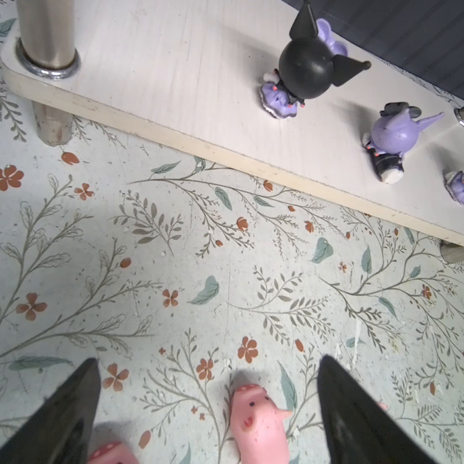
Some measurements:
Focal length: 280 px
Reading the photo row by row from the bottom, which of the lavender-headed figurine seen at (392, 138) or the small pink plastic pig seen at (257, 419) would you reach first?
the small pink plastic pig

Which answer, right or left, is the true side of the gripper where the lavender-headed figurine seen at (392, 138) sits in the camera view?
right

In the camera image, is it false that the lavender-headed figurine seen at (392, 138) isn't on the small pink plastic pig seen at (257, 419)'s right?
yes

With y growing downward, would a filter keeping objects whose y is greater than the y of the small pink plastic pig seen at (257, 419) keep the lavender-headed figurine seen at (392, 138)?
no

